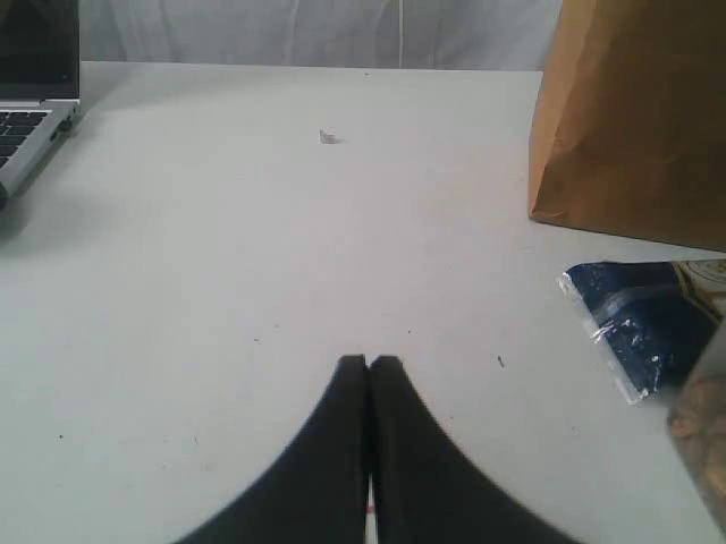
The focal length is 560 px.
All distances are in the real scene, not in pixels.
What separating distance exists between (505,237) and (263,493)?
366mm

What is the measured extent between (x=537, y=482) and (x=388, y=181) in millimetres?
279

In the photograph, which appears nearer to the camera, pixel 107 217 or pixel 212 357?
pixel 212 357

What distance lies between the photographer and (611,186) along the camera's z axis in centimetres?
38.3

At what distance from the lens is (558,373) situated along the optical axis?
30.9 centimetres

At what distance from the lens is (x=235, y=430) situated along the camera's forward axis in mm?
270

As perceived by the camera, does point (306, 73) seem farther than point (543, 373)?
Yes

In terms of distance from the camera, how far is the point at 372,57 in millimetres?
755

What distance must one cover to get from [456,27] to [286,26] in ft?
0.727

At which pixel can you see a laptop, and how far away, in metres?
[30, 91], 0.540 metres

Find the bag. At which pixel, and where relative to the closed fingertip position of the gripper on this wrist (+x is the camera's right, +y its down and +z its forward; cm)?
(635,125), offset (16.8, -10.7, 22.9)

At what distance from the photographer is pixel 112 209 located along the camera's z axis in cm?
42.5

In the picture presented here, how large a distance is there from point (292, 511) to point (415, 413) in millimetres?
31

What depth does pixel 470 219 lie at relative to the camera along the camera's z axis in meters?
0.432

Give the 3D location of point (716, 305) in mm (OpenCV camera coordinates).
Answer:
(200, 33, 317)

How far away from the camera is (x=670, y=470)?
26.3 centimetres

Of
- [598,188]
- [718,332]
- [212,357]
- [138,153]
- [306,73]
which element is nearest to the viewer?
[718,332]

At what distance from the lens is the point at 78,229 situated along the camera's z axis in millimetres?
401

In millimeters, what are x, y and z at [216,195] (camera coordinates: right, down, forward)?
(-116, -41, 447)
